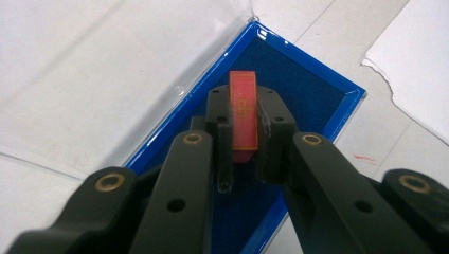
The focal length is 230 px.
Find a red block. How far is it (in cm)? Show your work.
Pixel: (244, 113)
Opposite edges: (242, 71), (244, 162)
Size in pixels = sqrt((244 - 242)^2 + (162 - 71)^2) = 91 px
Real size ≈ 4.3 cm
Depth = focal length * real size / size in pixels = 230 * 4.3 / 91 = 10.9 cm
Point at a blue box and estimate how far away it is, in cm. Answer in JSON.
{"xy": [322, 90], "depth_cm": 13.7}
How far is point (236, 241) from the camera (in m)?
0.12
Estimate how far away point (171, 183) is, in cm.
6.0
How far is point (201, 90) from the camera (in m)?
0.13
